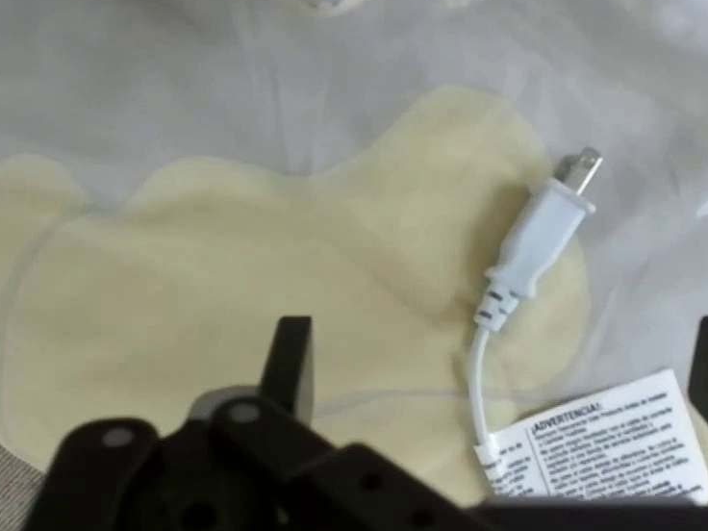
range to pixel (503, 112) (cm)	24.0
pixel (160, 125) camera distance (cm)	24.9
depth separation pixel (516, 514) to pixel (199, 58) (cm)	15.5
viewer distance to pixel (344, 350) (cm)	24.2
